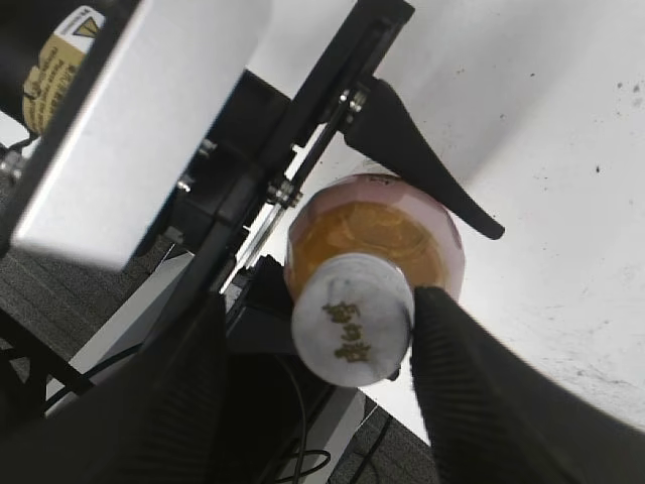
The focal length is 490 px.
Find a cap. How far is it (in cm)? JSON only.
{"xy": [353, 319], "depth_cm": 12.0}
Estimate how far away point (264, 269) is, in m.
0.203
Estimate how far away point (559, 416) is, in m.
0.069
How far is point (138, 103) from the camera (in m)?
0.097
